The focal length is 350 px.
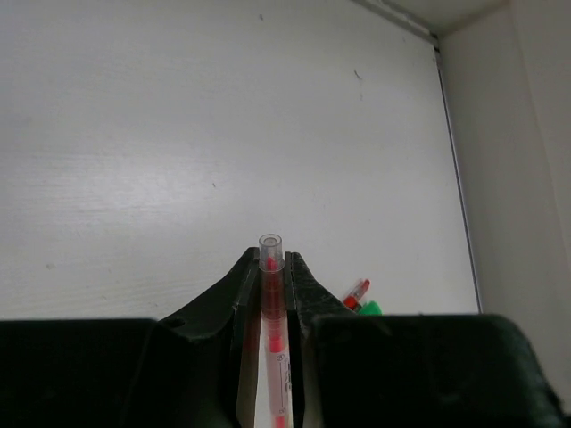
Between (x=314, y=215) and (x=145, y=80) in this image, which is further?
(x=314, y=215)

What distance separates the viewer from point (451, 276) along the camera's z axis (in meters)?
0.590

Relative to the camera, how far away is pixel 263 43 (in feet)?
1.267

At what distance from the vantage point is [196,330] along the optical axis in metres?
0.067

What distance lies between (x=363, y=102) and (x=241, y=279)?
1.457 ft

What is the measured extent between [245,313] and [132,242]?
214mm

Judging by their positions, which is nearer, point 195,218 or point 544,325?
point 195,218

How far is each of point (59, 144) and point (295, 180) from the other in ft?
0.733

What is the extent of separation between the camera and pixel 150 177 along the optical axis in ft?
0.938

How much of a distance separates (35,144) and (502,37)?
759 mm

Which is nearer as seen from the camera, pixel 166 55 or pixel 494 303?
pixel 166 55

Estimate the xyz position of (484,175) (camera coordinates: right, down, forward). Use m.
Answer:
(0.389, -0.087, 0.687)

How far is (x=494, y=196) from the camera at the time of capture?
676 millimetres

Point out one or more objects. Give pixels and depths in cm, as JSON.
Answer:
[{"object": "white worktop", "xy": [178, 134], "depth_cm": 30.7}]

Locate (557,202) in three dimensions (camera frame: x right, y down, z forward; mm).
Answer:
(467, -28, 599)

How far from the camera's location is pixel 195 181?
0.312 m

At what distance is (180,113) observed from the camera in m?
0.311

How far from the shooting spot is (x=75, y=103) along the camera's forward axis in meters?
0.258
